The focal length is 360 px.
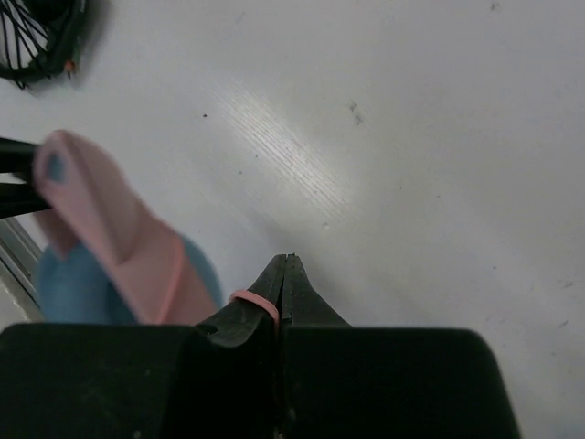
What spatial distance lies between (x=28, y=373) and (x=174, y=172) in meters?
0.410

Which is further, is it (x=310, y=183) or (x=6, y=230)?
(x=6, y=230)

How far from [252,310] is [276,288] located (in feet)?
0.059

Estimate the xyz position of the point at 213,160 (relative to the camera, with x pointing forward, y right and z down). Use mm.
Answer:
(407, -99, -64)

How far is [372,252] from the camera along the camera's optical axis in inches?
14.48

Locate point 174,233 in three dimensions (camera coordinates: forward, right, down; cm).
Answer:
(15.7, -5.5, 0.7)

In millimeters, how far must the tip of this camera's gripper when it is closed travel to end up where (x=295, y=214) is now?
237

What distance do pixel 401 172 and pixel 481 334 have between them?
0.576 feet

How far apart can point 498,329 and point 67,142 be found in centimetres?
37.4

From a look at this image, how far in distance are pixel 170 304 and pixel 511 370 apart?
0.337 metres

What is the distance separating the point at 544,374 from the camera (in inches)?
13.09

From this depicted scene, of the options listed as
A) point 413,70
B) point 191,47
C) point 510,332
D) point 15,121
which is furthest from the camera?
point 15,121

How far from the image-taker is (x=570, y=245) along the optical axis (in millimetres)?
331

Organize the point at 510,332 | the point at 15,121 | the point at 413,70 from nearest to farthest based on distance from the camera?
1. the point at 510,332
2. the point at 413,70
3. the point at 15,121

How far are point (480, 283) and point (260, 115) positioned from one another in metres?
0.285

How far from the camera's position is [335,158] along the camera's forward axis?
379 mm

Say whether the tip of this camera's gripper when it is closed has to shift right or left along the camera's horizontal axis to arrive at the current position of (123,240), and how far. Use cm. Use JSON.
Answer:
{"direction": "left", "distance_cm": 6.2}

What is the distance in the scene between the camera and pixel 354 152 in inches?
14.75

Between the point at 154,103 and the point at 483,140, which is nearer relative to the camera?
the point at 483,140

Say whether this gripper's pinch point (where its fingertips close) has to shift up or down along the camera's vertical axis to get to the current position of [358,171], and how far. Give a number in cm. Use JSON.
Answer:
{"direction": "up", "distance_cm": 6.6}

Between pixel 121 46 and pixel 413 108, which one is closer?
pixel 413 108

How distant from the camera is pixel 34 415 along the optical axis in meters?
0.029

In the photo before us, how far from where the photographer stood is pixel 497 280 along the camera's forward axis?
1.125 feet

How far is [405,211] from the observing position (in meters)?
0.363

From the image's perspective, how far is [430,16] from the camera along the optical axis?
0.362 meters

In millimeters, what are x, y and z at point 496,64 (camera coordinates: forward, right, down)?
(348, 192, -149)

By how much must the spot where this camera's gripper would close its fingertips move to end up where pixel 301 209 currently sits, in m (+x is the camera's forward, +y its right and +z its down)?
(0.235, 0.006, -0.027)
